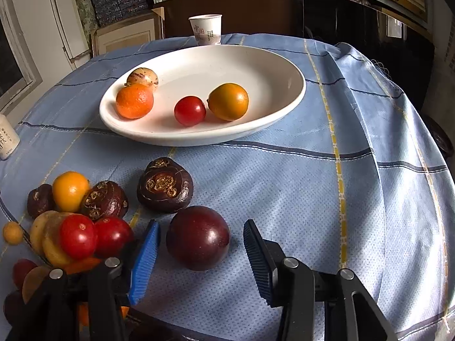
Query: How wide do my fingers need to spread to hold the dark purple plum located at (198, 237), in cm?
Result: 3.7 cm
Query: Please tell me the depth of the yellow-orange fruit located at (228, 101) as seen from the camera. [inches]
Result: 6.7 in
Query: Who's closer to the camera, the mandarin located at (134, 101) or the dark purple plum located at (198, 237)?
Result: the dark purple plum
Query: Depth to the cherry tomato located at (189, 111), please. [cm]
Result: 18.0 cm
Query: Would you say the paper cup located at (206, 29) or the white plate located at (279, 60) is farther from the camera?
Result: the paper cup
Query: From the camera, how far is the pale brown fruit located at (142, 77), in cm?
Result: 22.3 cm
